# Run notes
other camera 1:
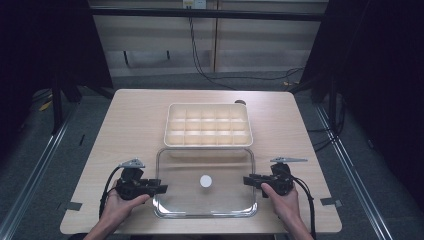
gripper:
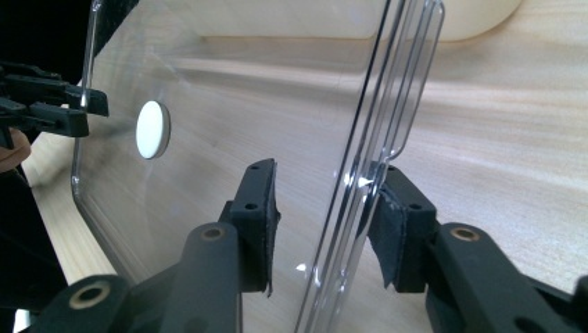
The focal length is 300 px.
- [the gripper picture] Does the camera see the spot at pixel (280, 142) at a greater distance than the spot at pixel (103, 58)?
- Nope.
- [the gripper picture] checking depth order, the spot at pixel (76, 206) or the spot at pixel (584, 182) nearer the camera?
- The spot at pixel (584, 182).
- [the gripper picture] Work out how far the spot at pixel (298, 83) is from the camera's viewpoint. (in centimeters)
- ~20.0 cm.
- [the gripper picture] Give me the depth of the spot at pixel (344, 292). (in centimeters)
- ~11.0 cm.
